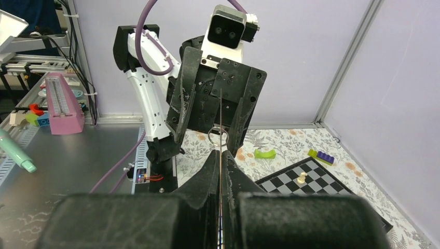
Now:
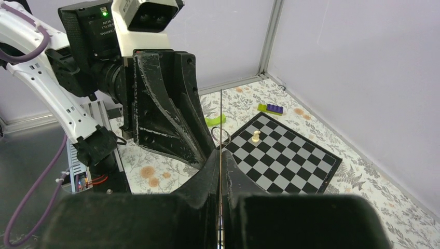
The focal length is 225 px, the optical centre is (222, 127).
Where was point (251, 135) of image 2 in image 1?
[297, 175]
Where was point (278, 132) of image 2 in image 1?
[325, 180]
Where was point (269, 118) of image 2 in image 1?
[317, 164]
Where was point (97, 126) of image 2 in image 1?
[170, 133]
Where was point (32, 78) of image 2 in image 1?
[140, 84]
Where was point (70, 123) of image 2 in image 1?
[153, 124]
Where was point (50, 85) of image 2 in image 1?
[149, 92]
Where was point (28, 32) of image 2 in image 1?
[153, 52]
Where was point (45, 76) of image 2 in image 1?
[149, 84]
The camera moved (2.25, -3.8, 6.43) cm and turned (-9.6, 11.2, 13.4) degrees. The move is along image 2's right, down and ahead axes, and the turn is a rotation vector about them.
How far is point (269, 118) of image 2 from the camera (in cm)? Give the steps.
In image 1: (317, 164)
Lens distortion: small
Without the rotation = (317, 164) rotated by (9.6, -11.2, -13.4) degrees = (270, 109)
Parallax in y = 109 - 118 = -9 px, too small to triangulate
Depth ≈ 80.9 cm
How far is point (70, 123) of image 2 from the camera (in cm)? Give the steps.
In image 1: (153, 124)
Lens distortion: small
Without the rotation = (153, 124) rotated by (9.6, -11.2, -13.4) degrees = (97, 107)
Parallax in x = 97 - 70 = 27 px
Pixels from centre = 97 - 222 = -125 px
Depth = (focal length × move right - pixels from centre × move ahead) / parallax = (225 × 2.25 - (-125) × 6.43) / 27 = (506.25 - (-803.75)) / 27 = 1310 / 27 = 48.5 cm
